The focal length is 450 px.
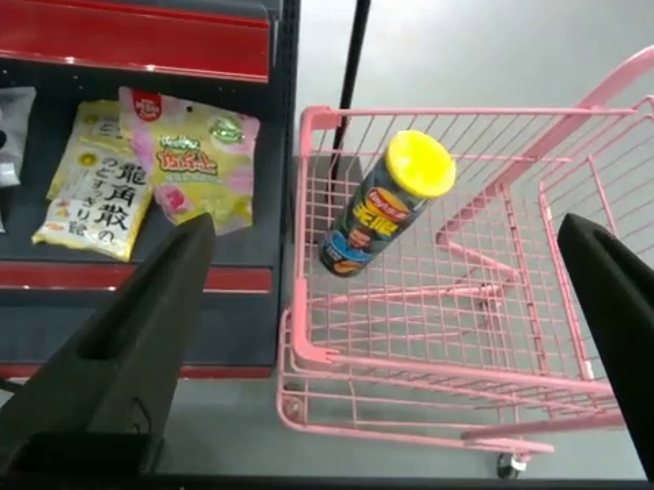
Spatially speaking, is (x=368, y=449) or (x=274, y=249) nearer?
(x=274, y=249)

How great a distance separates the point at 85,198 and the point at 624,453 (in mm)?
1335

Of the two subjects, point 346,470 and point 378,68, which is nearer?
point 346,470

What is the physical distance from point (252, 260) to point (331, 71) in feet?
3.422

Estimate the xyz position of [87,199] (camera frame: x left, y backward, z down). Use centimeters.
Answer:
(34.1, -65.8, -6.5)

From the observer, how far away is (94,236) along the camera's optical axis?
2.111 feet

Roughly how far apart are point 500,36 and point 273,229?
1.602 meters

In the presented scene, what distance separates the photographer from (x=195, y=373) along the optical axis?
1.011m

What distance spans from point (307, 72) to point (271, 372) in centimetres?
99.1

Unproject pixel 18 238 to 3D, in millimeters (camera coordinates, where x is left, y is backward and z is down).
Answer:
(430, -647, -8)

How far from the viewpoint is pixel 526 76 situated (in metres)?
1.737

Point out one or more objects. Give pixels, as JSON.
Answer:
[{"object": "cart", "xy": [488, 112]}]

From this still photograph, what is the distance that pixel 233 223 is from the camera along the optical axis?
67.6 cm

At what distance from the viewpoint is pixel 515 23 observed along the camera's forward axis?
6.051 feet

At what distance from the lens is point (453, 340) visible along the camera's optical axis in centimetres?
114.7

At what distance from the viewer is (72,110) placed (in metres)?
0.754

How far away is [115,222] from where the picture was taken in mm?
654

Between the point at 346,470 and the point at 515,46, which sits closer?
the point at 346,470
